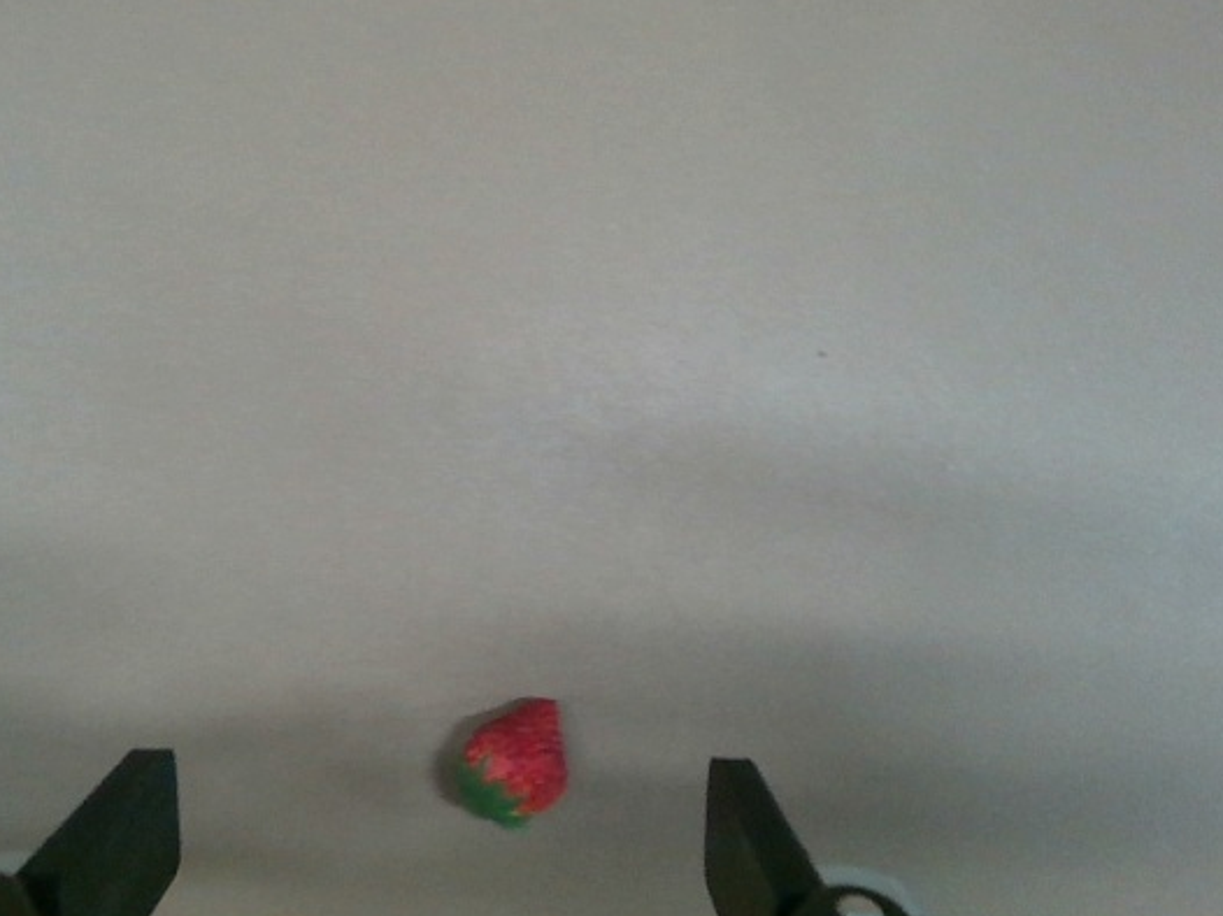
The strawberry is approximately 31 mm in width.
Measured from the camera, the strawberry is 250 mm away.
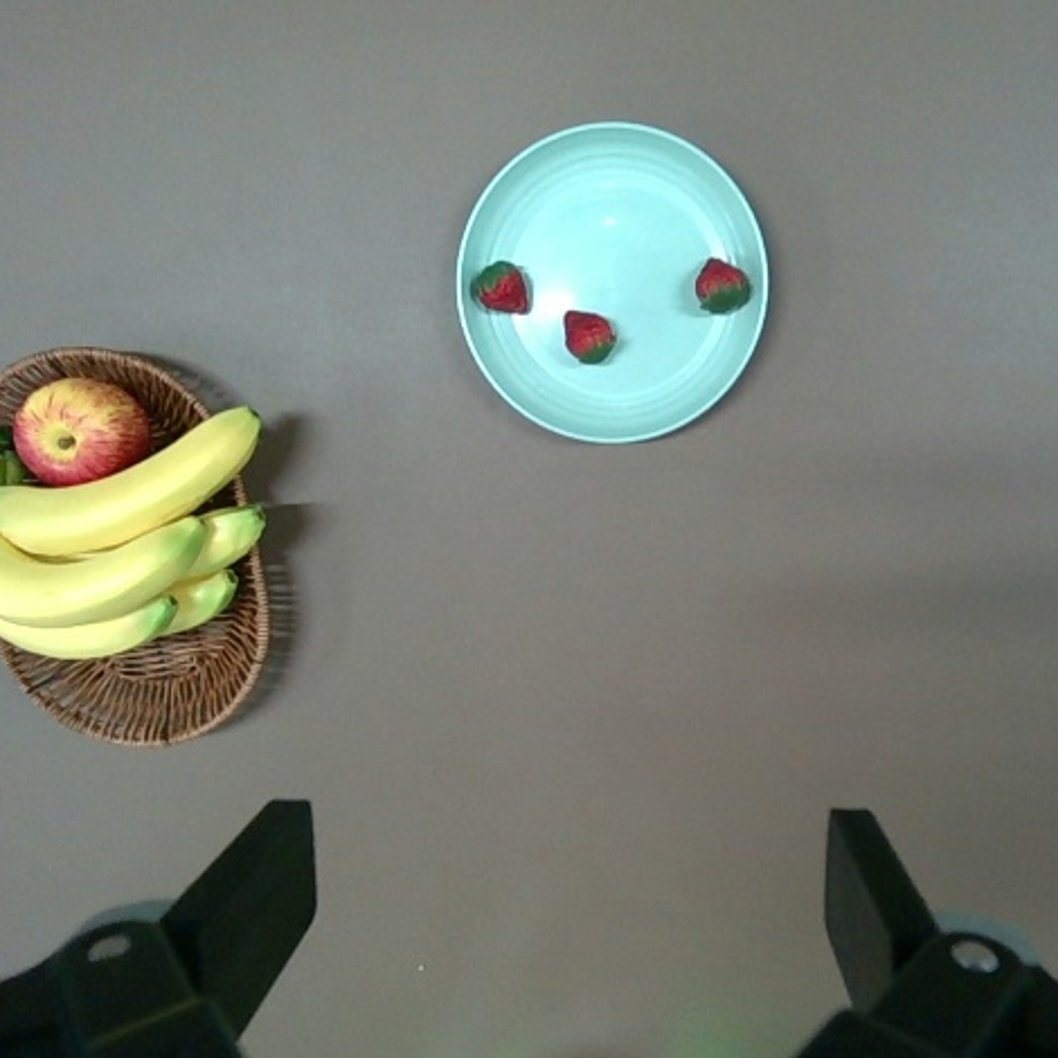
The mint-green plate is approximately 198 mm in width.
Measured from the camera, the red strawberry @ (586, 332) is 554 mm away.
